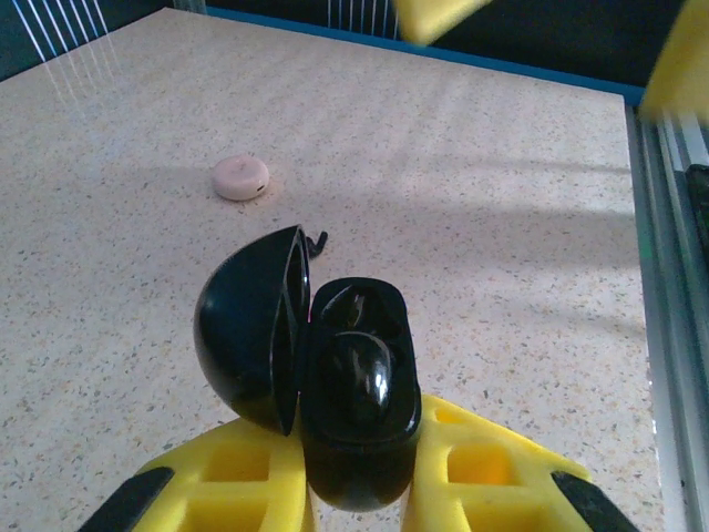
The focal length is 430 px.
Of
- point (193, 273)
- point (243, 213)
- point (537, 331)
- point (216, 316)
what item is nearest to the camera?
point (216, 316)

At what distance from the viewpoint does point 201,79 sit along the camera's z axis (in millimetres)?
531

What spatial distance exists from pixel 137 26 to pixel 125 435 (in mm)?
642

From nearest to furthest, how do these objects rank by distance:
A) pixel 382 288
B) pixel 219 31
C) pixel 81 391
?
pixel 382 288 → pixel 81 391 → pixel 219 31

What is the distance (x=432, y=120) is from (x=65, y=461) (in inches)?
17.39

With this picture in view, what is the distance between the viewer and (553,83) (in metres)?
0.561

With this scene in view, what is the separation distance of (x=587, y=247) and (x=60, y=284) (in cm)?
40.6

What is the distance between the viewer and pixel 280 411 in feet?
0.206

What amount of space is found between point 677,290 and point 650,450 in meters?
0.158

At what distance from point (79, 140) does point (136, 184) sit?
0.350 feet

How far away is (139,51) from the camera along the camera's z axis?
1.901 ft

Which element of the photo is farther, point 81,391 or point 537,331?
point 537,331

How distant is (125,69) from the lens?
1.777 feet

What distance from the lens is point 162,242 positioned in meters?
0.338

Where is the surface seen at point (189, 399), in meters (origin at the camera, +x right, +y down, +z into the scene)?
(-0.097, 0.079, 0.252)

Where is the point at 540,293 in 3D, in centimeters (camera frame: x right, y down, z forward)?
(13.7, 2.1, 31.7)

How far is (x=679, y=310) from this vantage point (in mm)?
327

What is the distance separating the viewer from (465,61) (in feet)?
2.039

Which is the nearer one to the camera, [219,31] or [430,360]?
[430,360]

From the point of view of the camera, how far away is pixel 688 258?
1.158 feet

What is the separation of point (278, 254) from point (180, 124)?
1.449 feet

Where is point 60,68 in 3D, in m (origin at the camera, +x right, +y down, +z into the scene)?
(-0.370, -0.248, 0.537)

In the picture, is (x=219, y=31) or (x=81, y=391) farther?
(x=219, y=31)
